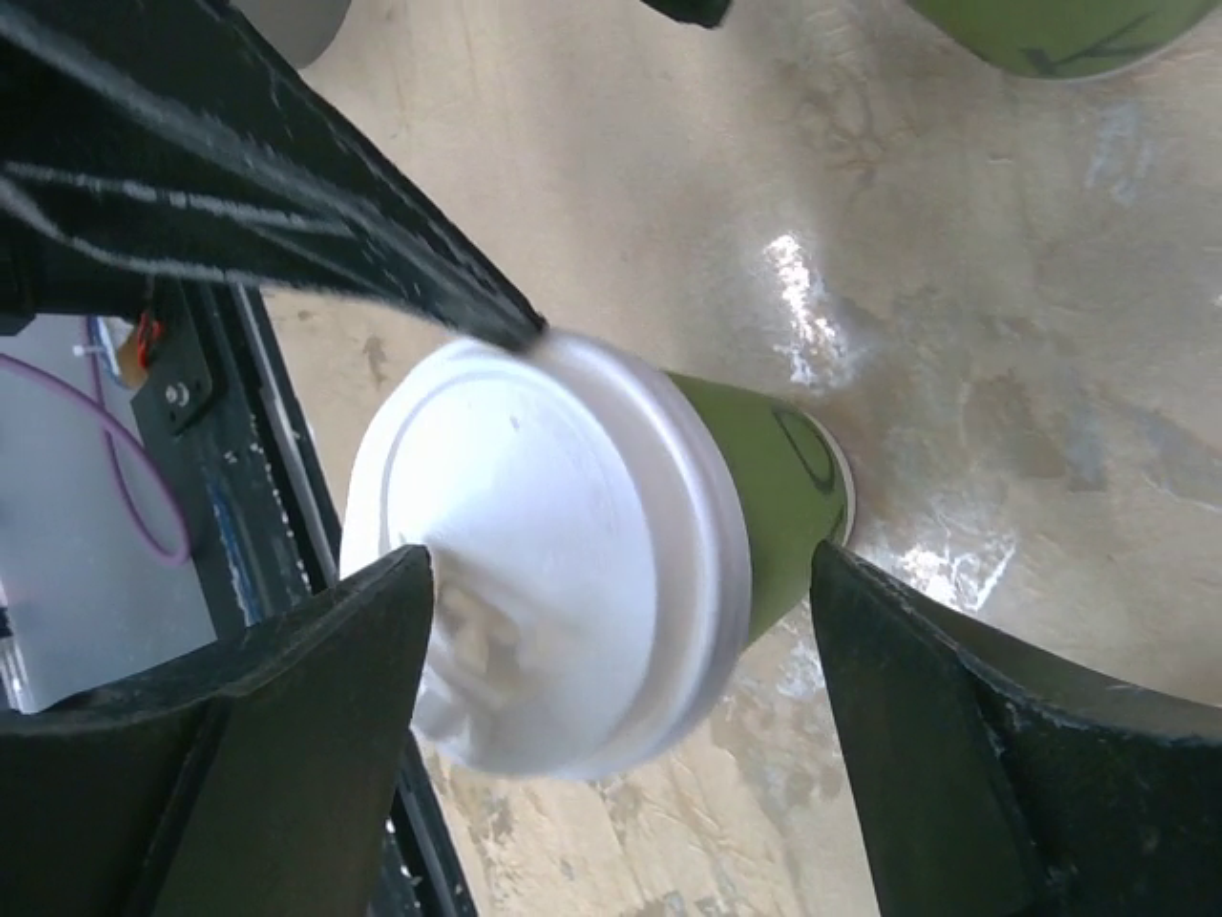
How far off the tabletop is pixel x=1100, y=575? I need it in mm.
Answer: ~0 mm
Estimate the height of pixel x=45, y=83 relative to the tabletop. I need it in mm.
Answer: ~173 mm
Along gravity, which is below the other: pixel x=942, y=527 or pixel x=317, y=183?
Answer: pixel x=942, y=527
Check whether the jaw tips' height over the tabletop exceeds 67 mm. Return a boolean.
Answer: true
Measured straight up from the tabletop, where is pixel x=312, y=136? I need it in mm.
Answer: ~157 mm
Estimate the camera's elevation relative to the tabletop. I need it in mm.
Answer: ~217 mm
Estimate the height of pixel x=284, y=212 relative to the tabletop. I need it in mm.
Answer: ~151 mm
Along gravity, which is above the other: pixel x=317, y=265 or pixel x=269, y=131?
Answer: pixel x=269, y=131
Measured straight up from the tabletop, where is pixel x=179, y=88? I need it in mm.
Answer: ~172 mm
